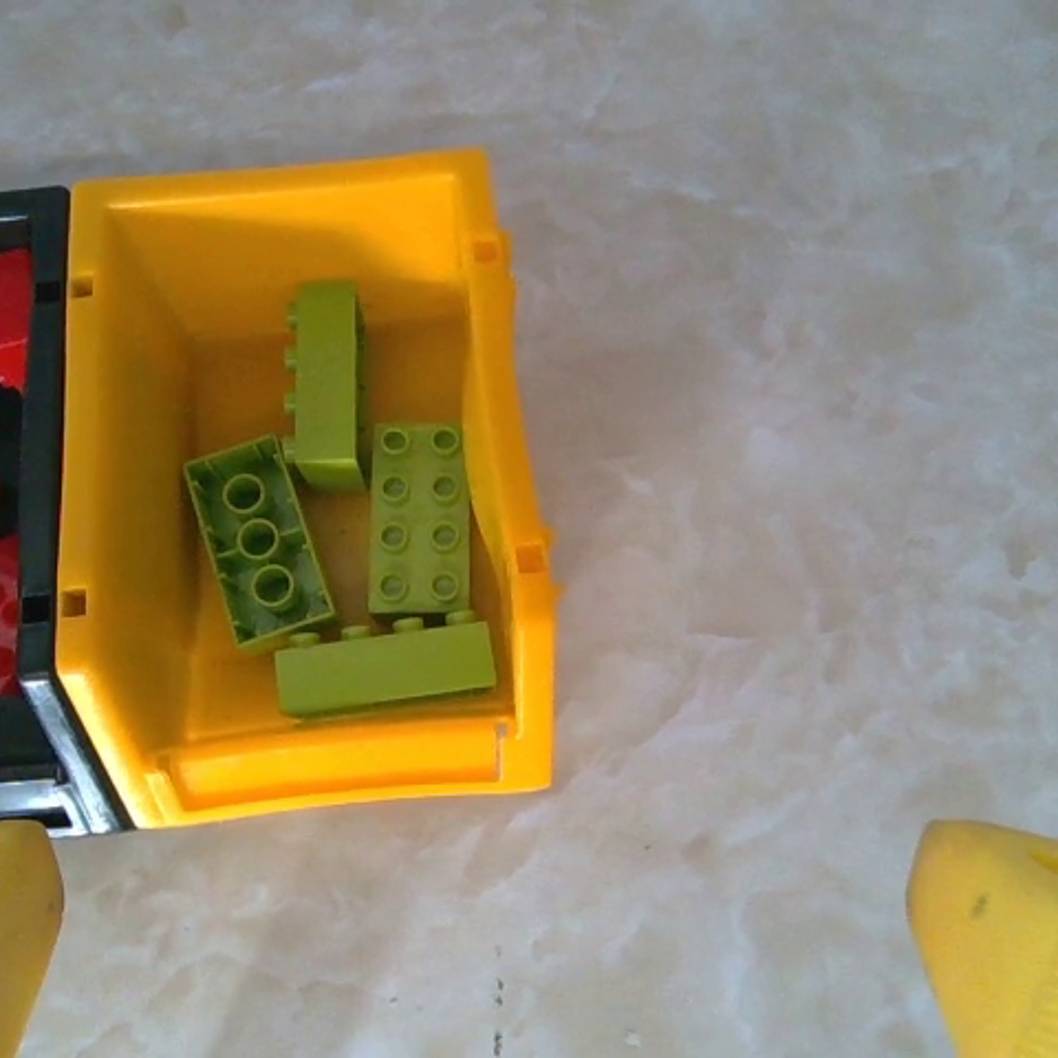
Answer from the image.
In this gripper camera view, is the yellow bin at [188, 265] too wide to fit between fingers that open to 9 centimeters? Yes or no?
yes
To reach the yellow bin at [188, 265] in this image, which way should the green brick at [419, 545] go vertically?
up
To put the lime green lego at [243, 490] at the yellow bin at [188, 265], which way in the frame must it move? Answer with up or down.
up
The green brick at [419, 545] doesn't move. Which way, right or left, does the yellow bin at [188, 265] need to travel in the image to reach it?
right
